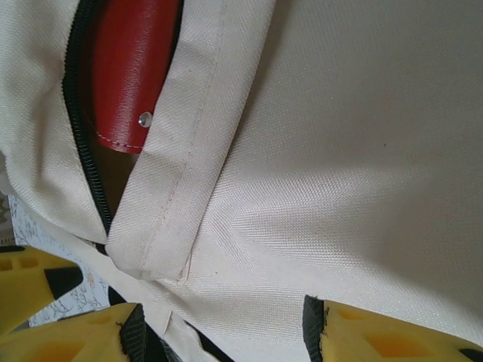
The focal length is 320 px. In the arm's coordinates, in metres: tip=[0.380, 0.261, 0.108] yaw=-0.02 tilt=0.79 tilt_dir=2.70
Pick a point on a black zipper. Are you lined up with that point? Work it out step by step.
Black zipper: at (80, 136)
Where the gripper would land if it went straight down: (303, 270)
Gap right in the picture ≈ -0.097 m
Gap up in the picture ≈ 0.054 m
Picture right, in the arm's axes = (cos(yaw), sin(yaw)) = (cos(-0.02), sin(-0.02)) = (1.000, -0.020)
Picture up, in the arm's axes = (-sin(yaw), cos(yaw)) = (0.020, 1.000)
Move = gap right · picture right + gap up · picture up = -0.097 · (1.000, -0.020) + 0.054 · (0.020, 1.000) = (-0.096, 0.056) m
Target = tip + move = (0.380, 0.261) + (-0.096, 0.056) = (0.284, 0.317) m
Length of the move = √((-0.096)² + 0.056²) = 0.111 m
Lined up (within 0.02 m)? 0.111 ≥ 0.02, so no
